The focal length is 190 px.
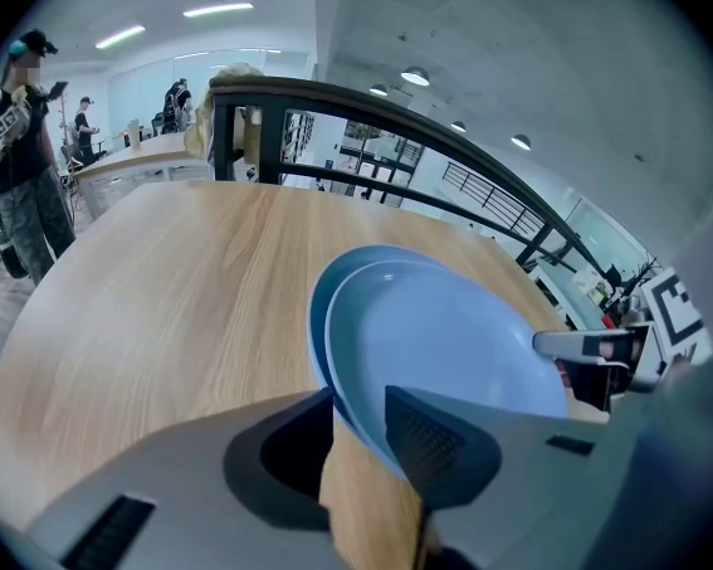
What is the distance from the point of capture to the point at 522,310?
34.2cm

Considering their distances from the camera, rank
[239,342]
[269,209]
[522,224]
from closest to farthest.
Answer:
[239,342] → [269,209] → [522,224]

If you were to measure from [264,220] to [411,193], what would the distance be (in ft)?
1.72

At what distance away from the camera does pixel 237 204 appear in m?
0.31

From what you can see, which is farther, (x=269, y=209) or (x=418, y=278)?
(x=269, y=209)

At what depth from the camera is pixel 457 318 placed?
7.45 inches

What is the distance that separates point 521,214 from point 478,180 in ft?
6.91

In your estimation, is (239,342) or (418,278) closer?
(239,342)

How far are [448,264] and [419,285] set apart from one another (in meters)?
0.21

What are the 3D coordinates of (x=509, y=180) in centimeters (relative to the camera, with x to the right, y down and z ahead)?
(58.9, -41.2, 56.8)

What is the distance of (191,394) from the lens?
0.351ft

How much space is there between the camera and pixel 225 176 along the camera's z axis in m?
0.46

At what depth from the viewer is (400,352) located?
0.499ft

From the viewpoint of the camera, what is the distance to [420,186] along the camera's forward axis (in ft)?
21.05

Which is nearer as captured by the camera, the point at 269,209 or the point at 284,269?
the point at 284,269

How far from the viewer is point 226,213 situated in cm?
28.6

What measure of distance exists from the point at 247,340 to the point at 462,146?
729 mm

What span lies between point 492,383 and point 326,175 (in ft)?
2.04

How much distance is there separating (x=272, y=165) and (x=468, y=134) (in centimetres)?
719.6

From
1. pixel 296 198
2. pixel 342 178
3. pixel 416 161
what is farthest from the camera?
pixel 416 161

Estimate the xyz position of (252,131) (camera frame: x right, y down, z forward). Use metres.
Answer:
(-0.321, -0.482, 0.458)

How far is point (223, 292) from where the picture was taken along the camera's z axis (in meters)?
0.18

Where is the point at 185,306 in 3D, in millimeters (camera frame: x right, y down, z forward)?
(-176, 20, 155)
